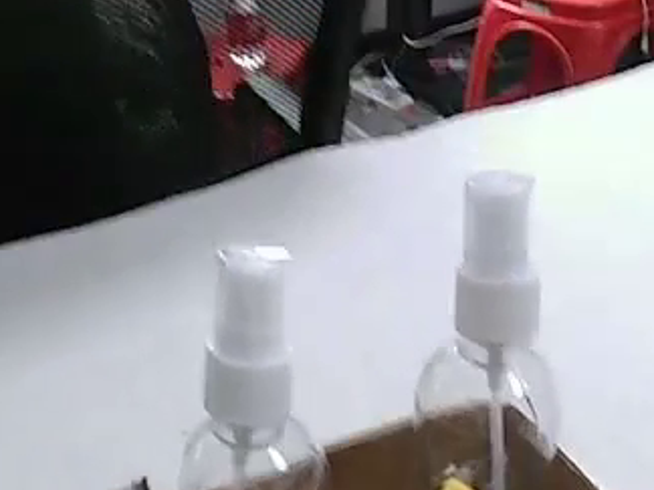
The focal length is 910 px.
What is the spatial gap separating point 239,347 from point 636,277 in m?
0.281

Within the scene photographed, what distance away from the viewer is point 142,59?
600 millimetres

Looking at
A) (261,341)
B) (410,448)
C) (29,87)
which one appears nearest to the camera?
(261,341)

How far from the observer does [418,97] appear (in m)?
2.090

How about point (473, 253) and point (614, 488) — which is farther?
point (614, 488)

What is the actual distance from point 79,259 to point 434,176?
20.3 centimetres

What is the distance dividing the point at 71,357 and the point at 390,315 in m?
0.151

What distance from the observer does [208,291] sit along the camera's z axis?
45.1cm

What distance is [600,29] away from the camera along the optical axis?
160.0cm

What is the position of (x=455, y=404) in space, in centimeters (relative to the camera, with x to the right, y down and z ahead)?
(3.7, 4.6, 26.7)

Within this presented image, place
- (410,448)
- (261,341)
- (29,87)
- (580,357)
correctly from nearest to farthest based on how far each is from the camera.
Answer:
1. (261,341)
2. (410,448)
3. (580,357)
4. (29,87)

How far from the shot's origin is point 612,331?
418 mm

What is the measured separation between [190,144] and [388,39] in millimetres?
1736

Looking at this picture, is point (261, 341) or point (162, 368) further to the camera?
point (162, 368)

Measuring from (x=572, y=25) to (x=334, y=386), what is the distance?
1354 millimetres

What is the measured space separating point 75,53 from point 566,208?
12.23 inches

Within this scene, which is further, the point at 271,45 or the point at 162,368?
the point at 271,45

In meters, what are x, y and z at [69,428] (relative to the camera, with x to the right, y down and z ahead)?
(-0.110, 0.078, 0.377)

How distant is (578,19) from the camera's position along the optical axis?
5.269 feet

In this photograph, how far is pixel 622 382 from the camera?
39.4cm

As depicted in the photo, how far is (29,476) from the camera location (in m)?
0.354

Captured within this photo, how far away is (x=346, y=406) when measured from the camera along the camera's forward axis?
0.383 meters

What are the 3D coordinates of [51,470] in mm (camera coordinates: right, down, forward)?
(-112, 92, 357)
